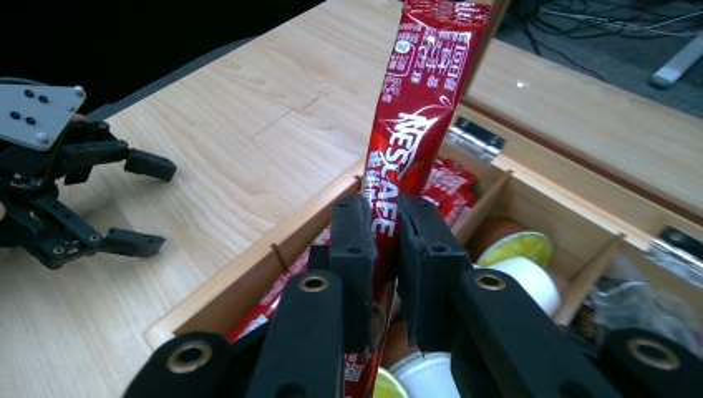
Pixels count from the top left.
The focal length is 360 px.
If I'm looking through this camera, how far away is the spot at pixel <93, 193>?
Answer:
Roughly 34.2 cm
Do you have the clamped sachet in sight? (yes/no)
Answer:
Yes
